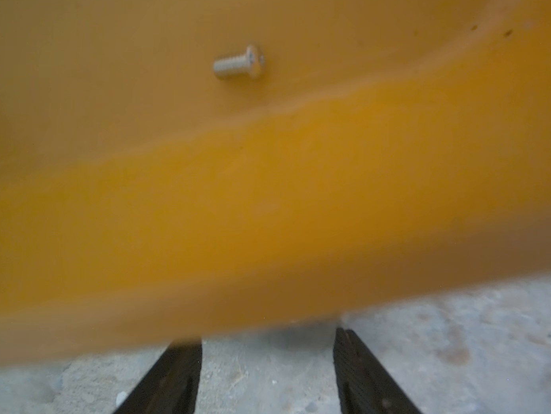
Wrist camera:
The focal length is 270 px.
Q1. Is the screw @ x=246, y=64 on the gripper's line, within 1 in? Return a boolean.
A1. false

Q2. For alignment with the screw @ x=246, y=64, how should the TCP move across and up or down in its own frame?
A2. 0.3 in to the left; 3.3 in up

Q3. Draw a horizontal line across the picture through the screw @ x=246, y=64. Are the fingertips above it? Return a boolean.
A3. false

